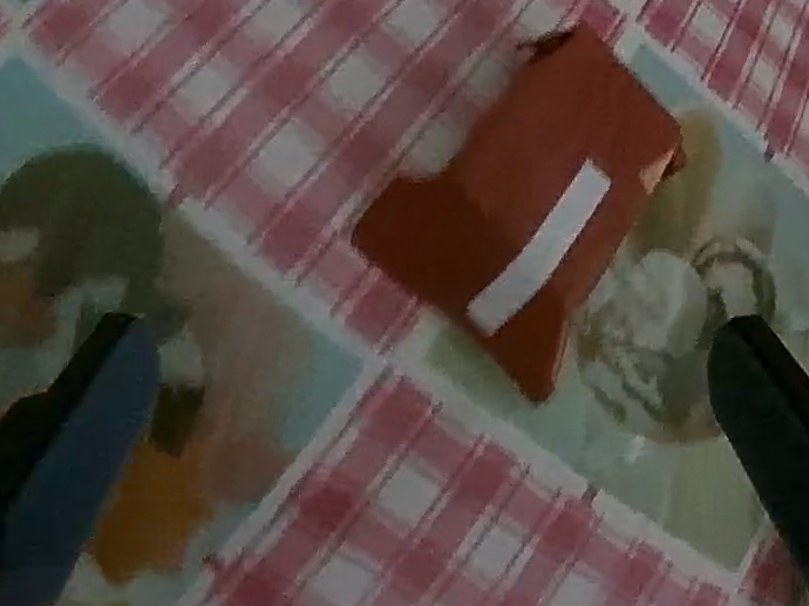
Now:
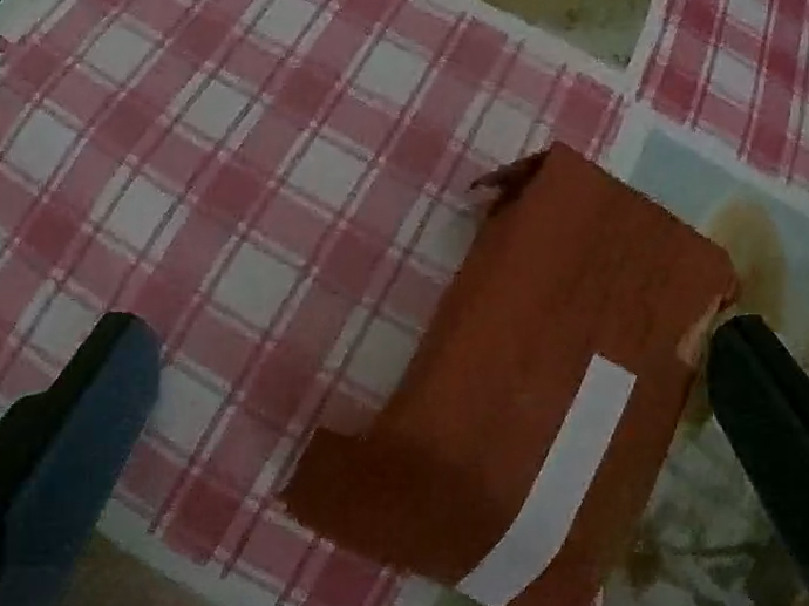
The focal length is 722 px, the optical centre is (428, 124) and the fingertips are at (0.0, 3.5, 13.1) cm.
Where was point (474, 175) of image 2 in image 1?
[518, 41]
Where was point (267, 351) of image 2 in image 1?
[358, 128]
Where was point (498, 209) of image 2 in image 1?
[533, 63]
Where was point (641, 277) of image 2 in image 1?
[623, 122]
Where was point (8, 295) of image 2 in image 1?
[164, 59]
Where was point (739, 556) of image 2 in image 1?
[656, 359]
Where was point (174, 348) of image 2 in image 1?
[290, 114]
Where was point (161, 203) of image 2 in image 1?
[294, 14]
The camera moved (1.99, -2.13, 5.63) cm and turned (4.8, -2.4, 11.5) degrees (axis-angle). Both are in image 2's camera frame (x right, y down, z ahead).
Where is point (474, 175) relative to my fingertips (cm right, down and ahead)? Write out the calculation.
Match in image 1: (518, 41)
Lens distortion: small
Corrected for the turn = (518, 41) rotated by (-4.8, 2.4, -11.5) degrees = (536, 82)
Disparity in y = 82 - 175 = -93 px
Pixels from centre = 82 - 124 = -42 px
Depth = (focal length * move down - pixels from centre * move ahead) / disparity = (722 * (-2.13) - (-42) * 5.63) / (-93) = (-1537.86 - (-236.46)) / (-93) = -1301.4 / (-93) = 14.0 cm
Right of the camera = (x - centre x) * depth / focal length = (474 - 428) * 14.0 / 722 = 0.9 cm
Down from the camera = (y - centre y) * depth / focal length = (175 - 124) * 14.0 / 722 = 1.0 cm
Offset = (right, down, depth) - fingertips = (0.9, 1.0, 14.0) - (0.0, 3.5, 13.1) = (0.9, -2.5, 0.9) cm
Between the fingers? no
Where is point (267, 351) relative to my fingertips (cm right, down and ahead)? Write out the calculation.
Match in image 1: (358, 128)
Lens distortion: small
Corrected for the turn = (358, 128) rotated by (-4.8, 2.4, -11.5) degrees = (396, 199)
Disparity in y = 199 - 351 = -152 px
Pixels from centre = 199 - 124 = 75 px
Depth = (focal length * move down - pixels from centre * move ahead) / disparity = (722 * (-2.13) - 75 * 5.63) / (-152) = (-1537.86 - 422.25) / (-152) = -1960.11 / (-152) = 12.9 cm
Right of the camera ≈ -3.0 cm
Down from the camera ≈ 4.3 cm
Offset = (right, down, depth) - fingertips = (-3.0, 4.3, 12.9) - (0.0, 3.5, 13.1) = (-3.0, 0.8, -0.2) cm
Between the fingers? maybe
